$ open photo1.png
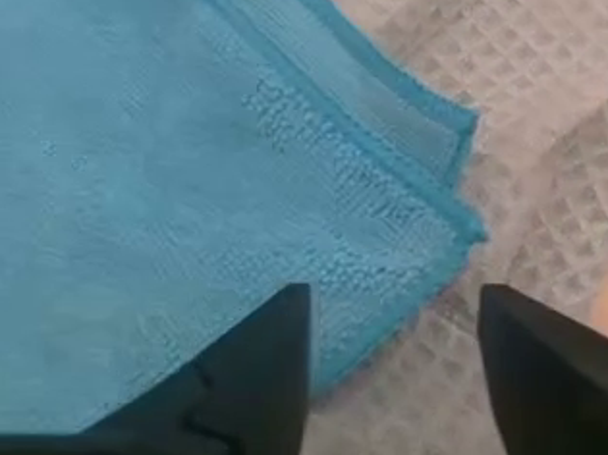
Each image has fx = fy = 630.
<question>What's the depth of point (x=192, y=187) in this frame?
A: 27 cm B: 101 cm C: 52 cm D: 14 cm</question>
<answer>D: 14 cm</answer>
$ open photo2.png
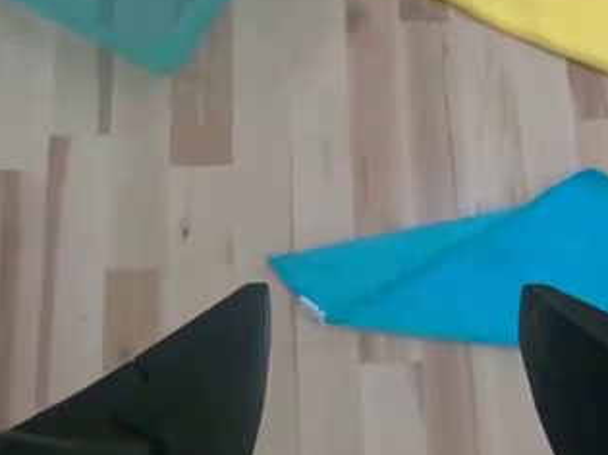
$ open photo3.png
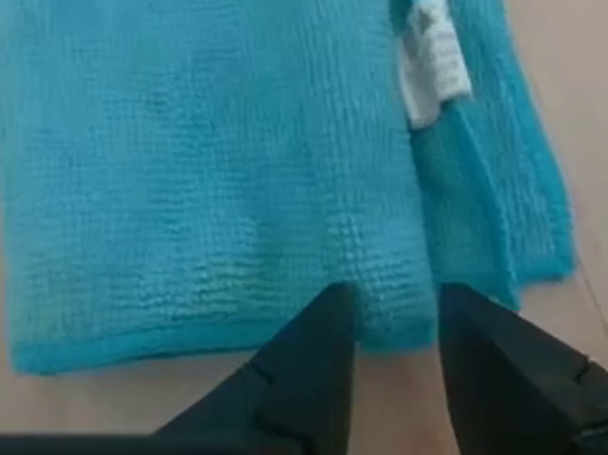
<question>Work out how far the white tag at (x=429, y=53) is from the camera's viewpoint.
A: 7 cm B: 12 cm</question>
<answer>B: 12 cm</answer>
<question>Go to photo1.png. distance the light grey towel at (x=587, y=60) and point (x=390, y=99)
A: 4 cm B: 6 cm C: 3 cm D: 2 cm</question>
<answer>B: 6 cm</answer>
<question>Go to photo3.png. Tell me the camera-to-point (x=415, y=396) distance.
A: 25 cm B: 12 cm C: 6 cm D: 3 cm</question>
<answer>B: 12 cm</answer>
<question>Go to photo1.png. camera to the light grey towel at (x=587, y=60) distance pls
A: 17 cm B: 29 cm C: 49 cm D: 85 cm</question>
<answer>A: 17 cm</answer>
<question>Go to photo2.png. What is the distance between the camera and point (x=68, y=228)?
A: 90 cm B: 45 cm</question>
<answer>B: 45 cm</answer>
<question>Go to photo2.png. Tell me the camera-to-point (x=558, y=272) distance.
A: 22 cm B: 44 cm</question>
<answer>B: 44 cm</answer>
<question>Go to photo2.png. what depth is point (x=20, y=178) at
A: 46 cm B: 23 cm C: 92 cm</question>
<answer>A: 46 cm</answer>
